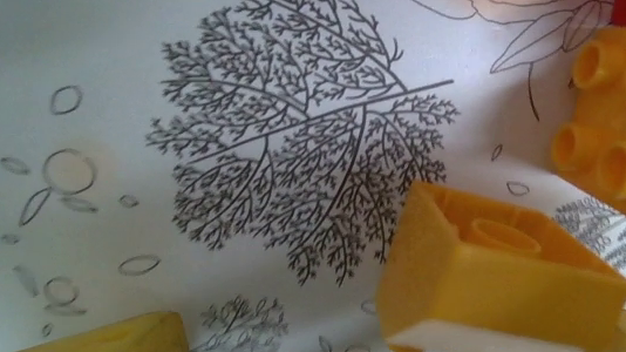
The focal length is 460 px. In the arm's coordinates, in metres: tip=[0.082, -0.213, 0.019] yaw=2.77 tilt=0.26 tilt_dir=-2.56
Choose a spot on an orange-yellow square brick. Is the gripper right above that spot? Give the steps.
Orange-yellow square brick: pixel (485, 282)
Where the gripper would land: (383, 329)
Gap right in the picture ≈ 0.013 m
Gap up in the picture ≈ 0.022 m
Picture right, in the arm's axes = (cos(yaw), sin(yaw)) = (cos(2.77), sin(2.77)) = (-0.932, 0.363)
Picture up, in the arm's axes = (-sin(yaw), cos(yaw)) = (-0.363, -0.932)
Move = gap right × picture right + gap up × picture up = 0.013 × (-0.932, 0.363) + 0.022 × (-0.363, -0.932) = (-0.020, -0.016) m
Target = tip + move = (0.082, -0.213) + (-0.020, -0.016) = (0.062, -0.229) m
Length of the move = √((-0.020)² + (-0.016)²) = 0.026 m
Lined up (within 0.02 m)? 0.026 ≥ 0.02, so no
